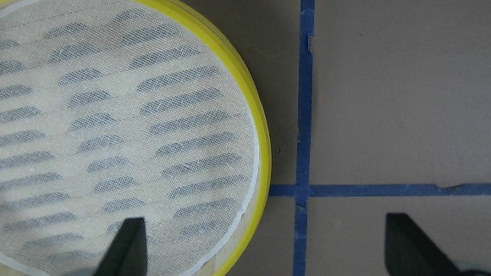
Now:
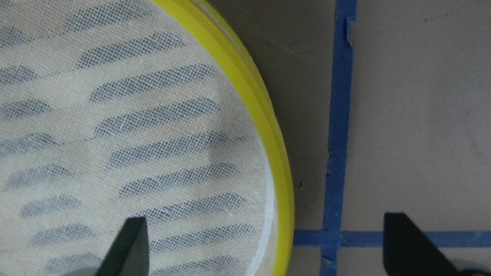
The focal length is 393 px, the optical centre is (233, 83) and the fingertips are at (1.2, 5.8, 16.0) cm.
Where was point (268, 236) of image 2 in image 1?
[255, 180]
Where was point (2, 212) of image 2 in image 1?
[75, 168]
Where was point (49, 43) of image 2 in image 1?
[111, 53]
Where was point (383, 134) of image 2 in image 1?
[336, 114]
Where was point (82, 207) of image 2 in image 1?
[130, 163]
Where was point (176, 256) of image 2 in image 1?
[194, 198]
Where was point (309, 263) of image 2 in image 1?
[287, 209]
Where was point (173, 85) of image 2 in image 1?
[192, 80]
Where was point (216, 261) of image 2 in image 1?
[221, 201]
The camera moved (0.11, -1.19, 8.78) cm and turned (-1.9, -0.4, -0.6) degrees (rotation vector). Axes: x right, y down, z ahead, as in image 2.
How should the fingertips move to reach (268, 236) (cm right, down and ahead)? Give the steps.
Same point in image 1: (255, 180)
Lens distortion: small
Corrected for the turn = (255, 180) rotated by (1.9, 0.4, 0.6) degrees = (257, 167)
Parallax in y = 167 - 236 = -69 px
Pixels from centre = 167 - 83 = 84 px
Depth = (focal length · move down - pixels from centre · move ahead) / parallax = (393 · (-1.19) - 84 · 8.78) / (-69) = (-467.67 - 737.52) / (-69) = -1205.19 / (-69) = 17.5 cm
Right of the camera = (x - centre x) · depth / focal length = (268 - 233) · 17.5 / 393 = 1.6 cm
Down from the camera = (y - centre y) · depth / focal length = (236 - 83) · 17.5 / 393 = 6.8 cm
From the fingertips = (right, down, depth) - fingertips = (1.6, 6.8, 17.5) - (1.2, 5.8, 16.0) = (0.4, 1.0, 1.5) cm
Would the fingertips close on that exact spot? maybe
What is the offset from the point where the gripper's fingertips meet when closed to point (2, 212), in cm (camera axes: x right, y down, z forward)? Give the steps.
Same point in image 1: (75, 168)
Lens distortion: small
Corrected for the turn = (75, 168) rotated by (1.9, 0.4, 0.6) degrees = (78, 153)
Parallax in x = 78 - 2 = 76 px
Pixels from centre = 78 - 233 = -155 px
Depth = (focal length · move right - pixels from centre · move ahead) / parallax = (393 · 0.11 - (-155) · 8.78) / 76 = (43.23 - (-1360.9)) / 76 = 1404.13 / 76 = 18.5 cm
Right of the camera = (x - centre x) · depth / focal length = (2 - 233) · 18.5 / 393 = -10.9 cm
Down from the camera = (y - centre y) · depth / focal length = (212 - 83) · 18.5 / 393 = 6.1 cm
From the fingertips = (right, down, depth) - fingertips = (-10.9, 6.1, 18.5) - (1.2, 5.8, 16.0) = (-12.1, 0.3, 2.5) cm
Would the fingertips close on that exact spot? no
